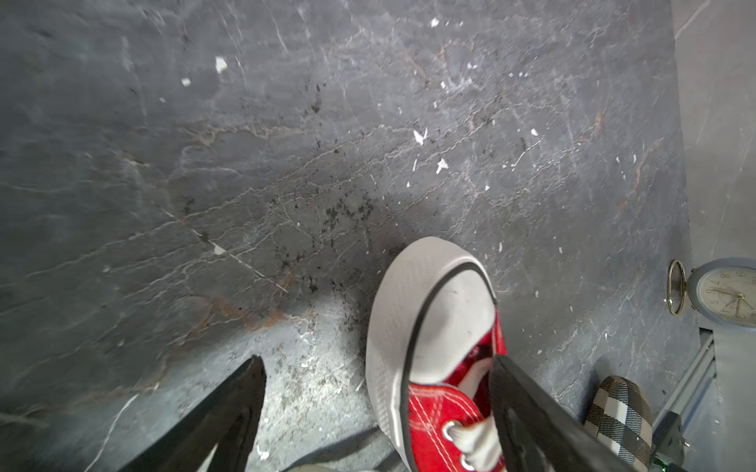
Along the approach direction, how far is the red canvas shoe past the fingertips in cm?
1.7

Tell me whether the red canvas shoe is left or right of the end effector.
right

